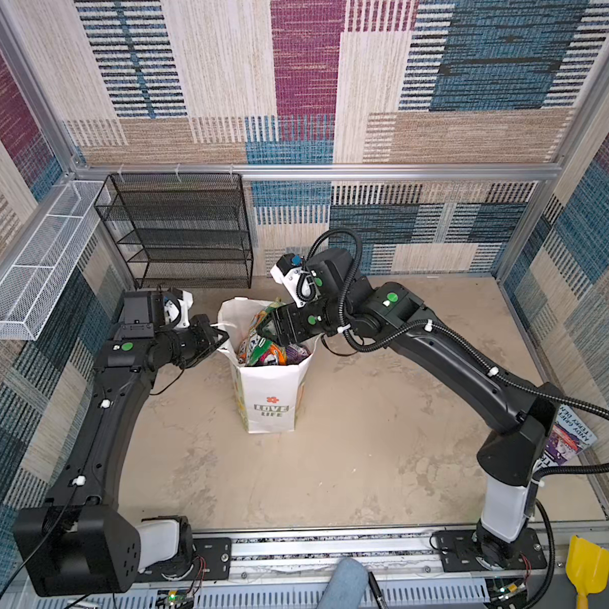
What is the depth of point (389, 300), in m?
0.528
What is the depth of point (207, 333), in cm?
68.7
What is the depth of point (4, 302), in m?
0.691
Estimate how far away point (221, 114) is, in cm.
87.3
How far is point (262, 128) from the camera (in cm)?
90.4
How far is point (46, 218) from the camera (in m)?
0.821
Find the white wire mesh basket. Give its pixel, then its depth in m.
(20, 308), 0.713 m
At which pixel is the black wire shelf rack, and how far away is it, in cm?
(172, 230), 112.9 cm
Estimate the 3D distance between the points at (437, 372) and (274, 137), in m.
0.696
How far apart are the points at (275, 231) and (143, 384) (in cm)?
72.5
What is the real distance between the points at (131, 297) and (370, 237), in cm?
77.8
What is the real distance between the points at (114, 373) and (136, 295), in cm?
13.3
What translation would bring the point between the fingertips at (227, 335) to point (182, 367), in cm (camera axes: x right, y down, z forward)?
-7.1, 5.6, -6.6
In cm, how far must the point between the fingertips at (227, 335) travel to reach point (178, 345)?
14.5
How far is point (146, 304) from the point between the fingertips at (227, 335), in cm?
22.2
